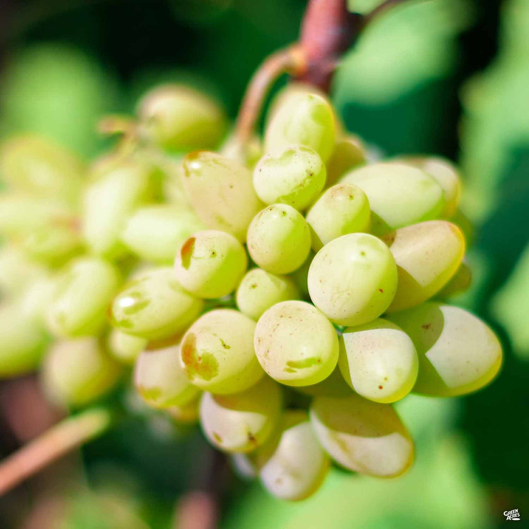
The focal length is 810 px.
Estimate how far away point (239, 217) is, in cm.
16.1
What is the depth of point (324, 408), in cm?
16.2
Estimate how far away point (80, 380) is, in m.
0.20
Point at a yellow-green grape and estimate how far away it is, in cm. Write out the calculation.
Pixel: (450, 349)
Edges: (408, 309), (487, 383)
Apparent span = √((487 − 408)² + (383 − 309)²) = 108 px
Real span ≈ 2.1 cm
Distance = focal length × real span / apparent span = 810 × 2.1 / 108 = 15.8 cm
